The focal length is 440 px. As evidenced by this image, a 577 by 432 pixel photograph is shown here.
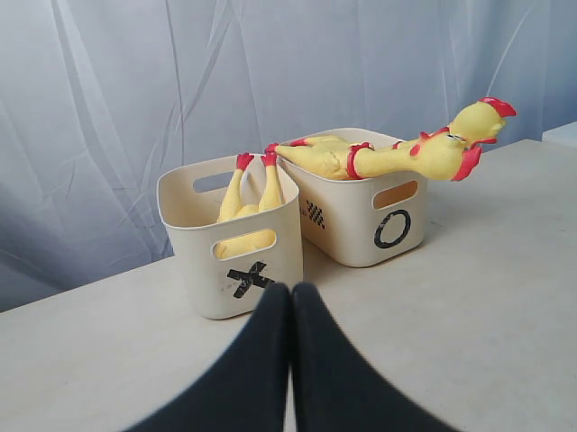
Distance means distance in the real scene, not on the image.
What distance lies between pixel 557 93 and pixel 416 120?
431 millimetres

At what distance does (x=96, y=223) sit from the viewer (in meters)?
0.843

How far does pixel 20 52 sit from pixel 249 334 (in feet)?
2.540

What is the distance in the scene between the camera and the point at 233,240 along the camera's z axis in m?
0.552

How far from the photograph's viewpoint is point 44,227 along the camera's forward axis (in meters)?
0.817

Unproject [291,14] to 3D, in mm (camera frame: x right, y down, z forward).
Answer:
(8, -338, 832)

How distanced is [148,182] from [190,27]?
291 mm

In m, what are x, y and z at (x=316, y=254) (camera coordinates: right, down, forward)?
(0.046, 0.092, 0.695)

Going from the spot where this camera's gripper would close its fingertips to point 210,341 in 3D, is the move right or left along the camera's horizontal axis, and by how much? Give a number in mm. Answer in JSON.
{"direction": "left", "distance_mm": 95}

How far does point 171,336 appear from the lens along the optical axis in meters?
0.560

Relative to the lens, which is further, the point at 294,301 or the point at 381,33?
the point at 381,33

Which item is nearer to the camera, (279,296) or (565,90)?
(279,296)

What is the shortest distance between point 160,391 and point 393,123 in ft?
2.528

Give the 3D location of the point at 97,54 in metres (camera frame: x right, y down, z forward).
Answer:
(-0.309, -0.231, 0.730)

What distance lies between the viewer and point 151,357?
0.529 m

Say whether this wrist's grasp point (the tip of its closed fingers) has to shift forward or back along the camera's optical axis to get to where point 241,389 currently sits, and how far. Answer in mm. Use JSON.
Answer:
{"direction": "back", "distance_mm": 51}

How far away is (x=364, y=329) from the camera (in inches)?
20.83

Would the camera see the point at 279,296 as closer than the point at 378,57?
Yes

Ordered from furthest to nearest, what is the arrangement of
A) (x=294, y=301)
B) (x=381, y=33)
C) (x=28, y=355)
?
(x=381, y=33) → (x=28, y=355) → (x=294, y=301)

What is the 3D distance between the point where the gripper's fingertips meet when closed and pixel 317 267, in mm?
548

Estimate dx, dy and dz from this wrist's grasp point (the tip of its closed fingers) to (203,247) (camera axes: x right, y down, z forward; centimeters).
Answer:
(-10.0, 2.8, 40.0)

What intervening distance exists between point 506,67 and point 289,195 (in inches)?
30.06

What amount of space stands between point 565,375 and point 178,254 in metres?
0.432

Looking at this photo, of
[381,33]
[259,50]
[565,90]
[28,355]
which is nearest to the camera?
[28,355]

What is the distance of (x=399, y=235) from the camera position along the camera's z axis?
0.646m

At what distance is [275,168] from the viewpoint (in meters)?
0.670

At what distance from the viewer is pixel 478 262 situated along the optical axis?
0.626 m
